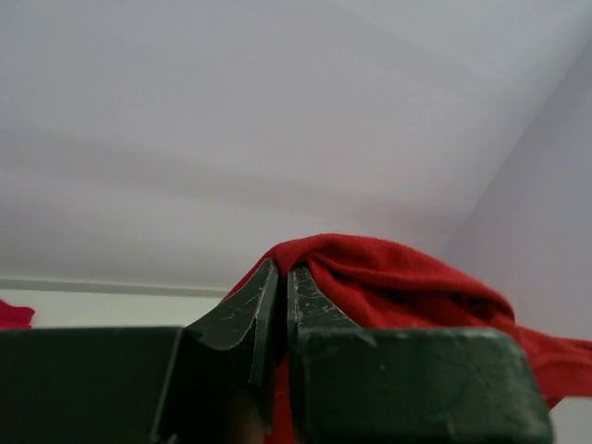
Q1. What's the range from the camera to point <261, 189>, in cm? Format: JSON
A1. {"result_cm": 71.6}

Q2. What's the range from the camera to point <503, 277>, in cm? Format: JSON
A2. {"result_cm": 84.8}

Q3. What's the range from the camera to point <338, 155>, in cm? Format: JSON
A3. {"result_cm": 72.6}

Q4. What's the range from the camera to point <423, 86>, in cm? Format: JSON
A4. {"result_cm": 69.2}

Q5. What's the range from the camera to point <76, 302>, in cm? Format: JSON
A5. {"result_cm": 64.2}

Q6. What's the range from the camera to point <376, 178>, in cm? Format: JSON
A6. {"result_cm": 79.2}

